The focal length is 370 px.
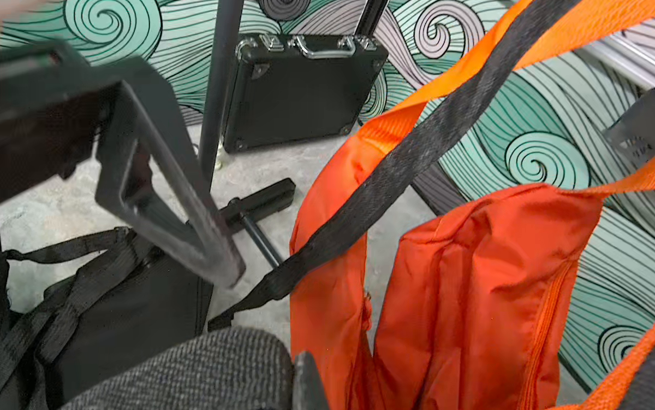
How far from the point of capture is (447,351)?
0.34m

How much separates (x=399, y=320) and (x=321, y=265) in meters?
0.10

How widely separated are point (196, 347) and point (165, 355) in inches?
0.42

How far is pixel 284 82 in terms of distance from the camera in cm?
61.6

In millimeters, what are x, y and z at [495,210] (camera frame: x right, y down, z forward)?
(115, 2, 274)

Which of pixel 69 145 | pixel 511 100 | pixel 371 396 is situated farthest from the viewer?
pixel 511 100

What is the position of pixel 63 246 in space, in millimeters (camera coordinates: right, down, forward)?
(-332, 49, 431)

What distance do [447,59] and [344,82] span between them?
0.669ft

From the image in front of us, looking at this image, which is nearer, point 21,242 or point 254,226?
point 21,242

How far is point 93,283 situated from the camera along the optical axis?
16.56 inches

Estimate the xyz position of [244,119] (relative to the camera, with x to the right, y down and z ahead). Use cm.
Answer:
(-15.0, -14.5, 63.7)

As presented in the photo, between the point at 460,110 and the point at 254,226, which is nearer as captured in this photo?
the point at 460,110

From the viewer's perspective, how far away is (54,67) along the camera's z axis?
106mm

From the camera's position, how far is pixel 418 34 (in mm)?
755

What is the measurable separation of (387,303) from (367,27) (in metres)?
0.66

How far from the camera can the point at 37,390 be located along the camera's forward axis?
0.37m

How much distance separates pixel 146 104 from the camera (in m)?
0.12

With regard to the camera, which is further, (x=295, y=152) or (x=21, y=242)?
(x=295, y=152)

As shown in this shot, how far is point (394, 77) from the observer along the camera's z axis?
81.7cm

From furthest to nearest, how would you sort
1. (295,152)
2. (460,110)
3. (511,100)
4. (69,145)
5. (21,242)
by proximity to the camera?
(295,152)
(511,100)
(21,242)
(460,110)
(69,145)

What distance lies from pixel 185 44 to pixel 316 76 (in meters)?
0.25

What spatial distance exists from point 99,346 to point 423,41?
2.401 feet

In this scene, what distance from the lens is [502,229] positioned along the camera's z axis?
27.7 centimetres
